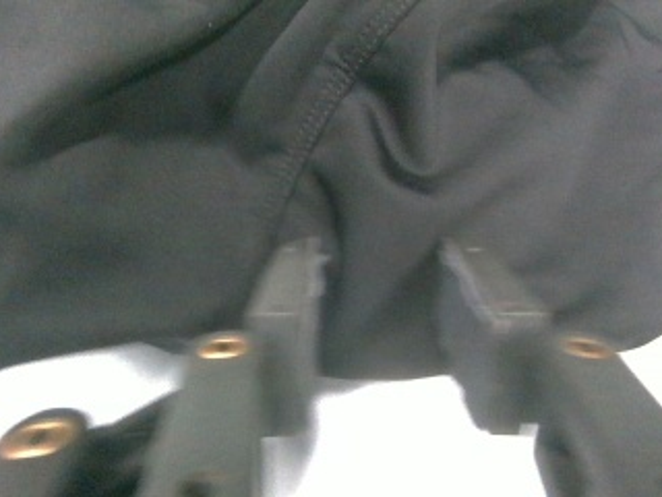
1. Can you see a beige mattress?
no
2. From where this photo was taken, how far away is pixel (x=354, y=133)?
It's about 9.7 centimetres away.
